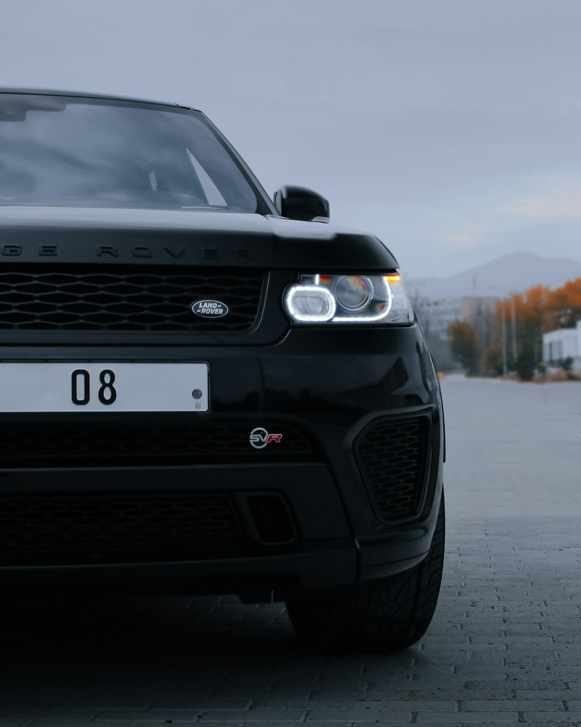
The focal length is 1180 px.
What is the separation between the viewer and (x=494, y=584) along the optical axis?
5.14 meters

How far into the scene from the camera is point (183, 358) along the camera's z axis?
2.90 meters

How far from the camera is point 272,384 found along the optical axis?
2932mm

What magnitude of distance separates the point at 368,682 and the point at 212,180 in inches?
74.6

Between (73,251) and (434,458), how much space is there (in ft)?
3.75

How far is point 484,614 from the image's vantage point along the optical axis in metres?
4.53

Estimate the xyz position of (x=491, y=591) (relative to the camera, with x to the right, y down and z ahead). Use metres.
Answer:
(0.85, 0.96, 4.98)

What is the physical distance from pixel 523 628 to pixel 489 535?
243 centimetres

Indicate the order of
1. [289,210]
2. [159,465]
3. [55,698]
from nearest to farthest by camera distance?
1. [159,465]
2. [55,698]
3. [289,210]

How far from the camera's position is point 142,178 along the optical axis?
4.21 meters

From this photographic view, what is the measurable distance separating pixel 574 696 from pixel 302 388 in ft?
4.06

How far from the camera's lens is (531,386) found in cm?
5591

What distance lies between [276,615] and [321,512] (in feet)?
5.38

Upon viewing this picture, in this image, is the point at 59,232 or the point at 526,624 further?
the point at 526,624

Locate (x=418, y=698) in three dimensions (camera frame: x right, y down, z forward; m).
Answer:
(0.36, 0.94, 3.34)

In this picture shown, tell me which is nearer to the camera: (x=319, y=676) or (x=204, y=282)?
(x=204, y=282)

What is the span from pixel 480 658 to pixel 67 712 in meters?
1.36

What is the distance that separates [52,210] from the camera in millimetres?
3240

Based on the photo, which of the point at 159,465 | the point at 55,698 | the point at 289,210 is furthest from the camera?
the point at 289,210

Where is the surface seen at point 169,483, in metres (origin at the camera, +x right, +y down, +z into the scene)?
(-0.29, 0.29, 2.85)

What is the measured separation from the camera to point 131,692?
3432mm

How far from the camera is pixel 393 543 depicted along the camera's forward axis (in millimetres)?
3178

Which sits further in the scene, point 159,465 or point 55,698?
point 55,698
